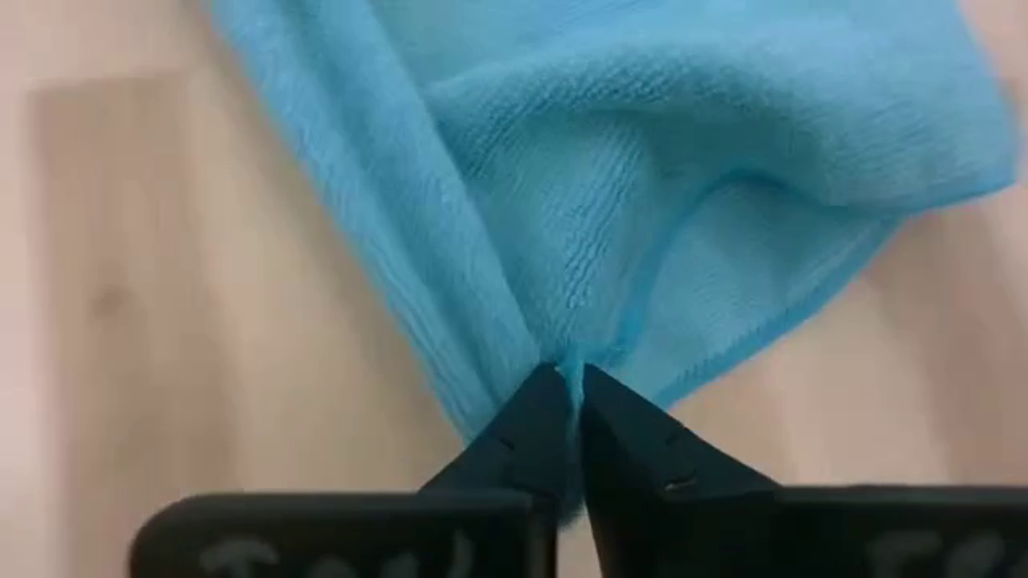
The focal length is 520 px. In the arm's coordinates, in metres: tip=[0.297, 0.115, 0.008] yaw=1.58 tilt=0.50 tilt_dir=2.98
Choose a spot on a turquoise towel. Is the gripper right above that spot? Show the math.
Turquoise towel: pixel (619, 174)
Going straight down, the gripper lands at: (547, 376)
Error right in the image ≈ 0.016 m
Error up in the image ≈ 0.052 m
Image right, in the arm's axes = (cos(yaw), sin(yaw)) = (cos(1.58), sin(1.58)) = (-0.009, 1.000)
Image up, in the arm's axes = (-sin(yaw), cos(yaw)) = (-1.000, -0.009)
Move = error right · image right + error up · image up = 0.016 · (-0.009, 1.000) + 0.052 · (-1.000, -0.009) = (-0.052, 0.016) m
Goal = tip + move = (0.297, 0.115) + (-0.052, 0.016) = (0.245, 0.131) m
Length of the move = √((-0.052)² + 0.016²) = 0.054 m
Lined up (within 0.02 m)? 0.054 ≥ 0.02, so no
